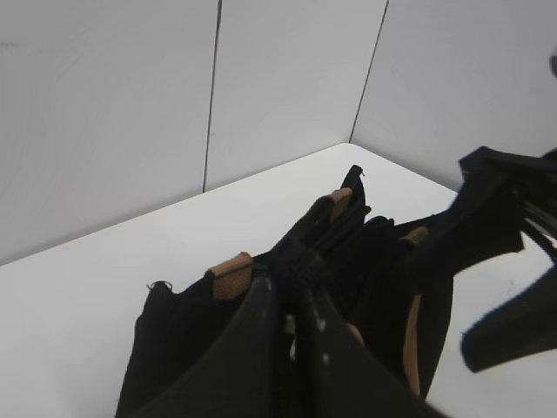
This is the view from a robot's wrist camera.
> How far is the spot at column 199, row 243 from where the picture was taken (centimetres)?
Roughly 55.2 cm
> I need to know: is the spot at column 96, row 79 over 30 cm from the camera? (yes/no)
Yes
> How far away does the spot at column 127, row 131 sit from the point where this was shot (centimetres)?
Roughly 51.1 cm
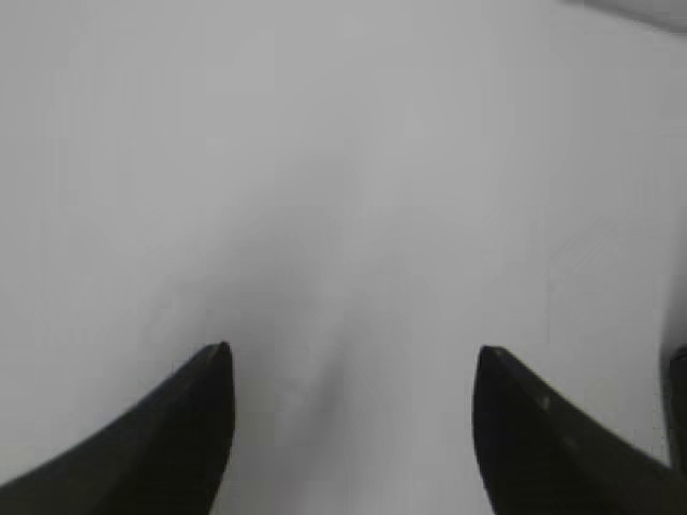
> How far is the spot at column 643, row 177 from where the picture was taken (centimetres)?
Roughly 30.6 cm
> I need to know: is the spot at column 234, row 53 over 70 cm from the camera? (yes/no)
No
> How far away does the spot at column 464, row 461 sit from the point where this was shot (centimetres)?
Roughly 24.5 cm
